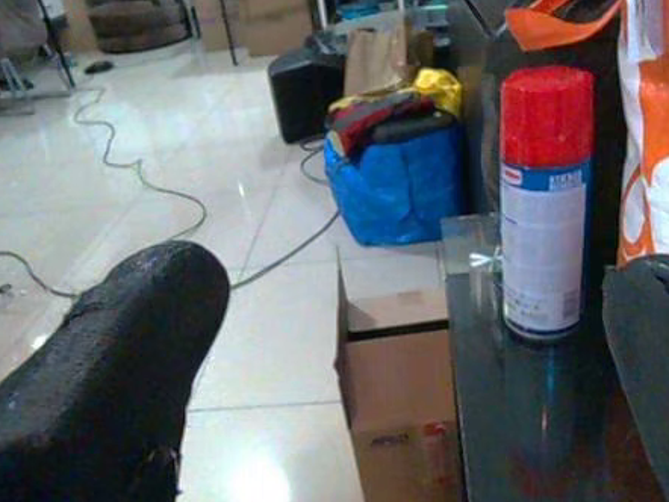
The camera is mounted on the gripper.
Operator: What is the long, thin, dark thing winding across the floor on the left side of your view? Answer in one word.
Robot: Cable
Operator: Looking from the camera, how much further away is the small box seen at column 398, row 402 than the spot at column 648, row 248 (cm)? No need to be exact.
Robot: around 71 centimeters
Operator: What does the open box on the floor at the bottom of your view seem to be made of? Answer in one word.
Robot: Cardboard
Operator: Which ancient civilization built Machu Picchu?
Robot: The Inca
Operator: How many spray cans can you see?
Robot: You can see one spray can.
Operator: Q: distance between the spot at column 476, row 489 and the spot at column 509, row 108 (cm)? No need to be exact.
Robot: around 25 centimeters
